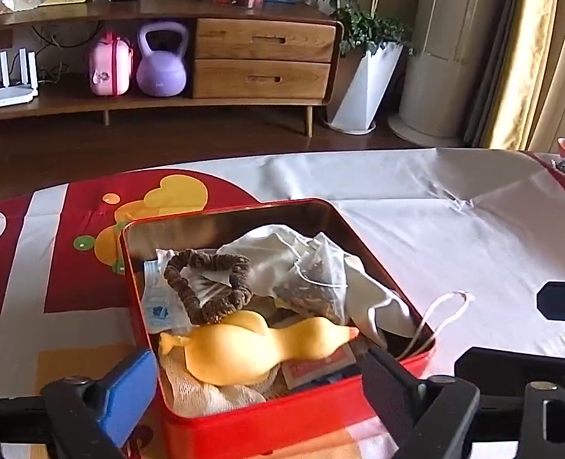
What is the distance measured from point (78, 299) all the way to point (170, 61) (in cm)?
126.7

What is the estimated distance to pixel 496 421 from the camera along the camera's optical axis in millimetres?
84

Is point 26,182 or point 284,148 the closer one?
point 26,182

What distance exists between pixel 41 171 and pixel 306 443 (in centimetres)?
136.6

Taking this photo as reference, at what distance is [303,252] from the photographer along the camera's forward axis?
0.330 meters

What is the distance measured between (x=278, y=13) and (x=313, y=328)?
1.424m

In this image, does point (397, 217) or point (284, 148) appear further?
point (284, 148)

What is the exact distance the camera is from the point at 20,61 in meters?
1.379

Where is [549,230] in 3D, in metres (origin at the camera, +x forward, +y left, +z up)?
(0.492, -0.322, 0.001)

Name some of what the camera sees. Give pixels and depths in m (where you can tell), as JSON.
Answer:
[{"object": "white cloth", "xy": [284, 254], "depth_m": 0.319}, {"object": "open red tin", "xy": [296, 421], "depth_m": 0.249}, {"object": "brown scrunchie", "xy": [209, 285], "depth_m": 0.307}, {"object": "yellow rubber duck", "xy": [259, 347], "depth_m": 0.272}, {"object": "wooden TV cabinet", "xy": [80, 81]}]

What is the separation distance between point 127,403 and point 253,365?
0.556ft

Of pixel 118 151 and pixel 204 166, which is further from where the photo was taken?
pixel 118 151

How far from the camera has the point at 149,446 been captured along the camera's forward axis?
25.2 centimetres

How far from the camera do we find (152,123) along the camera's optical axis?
1651 mm

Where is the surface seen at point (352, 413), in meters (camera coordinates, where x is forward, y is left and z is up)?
(0.272, -0.045, -0.115)

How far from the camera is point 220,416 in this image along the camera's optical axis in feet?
0.713

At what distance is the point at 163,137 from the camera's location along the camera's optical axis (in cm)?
158.4

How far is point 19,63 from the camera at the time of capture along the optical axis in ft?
4.561
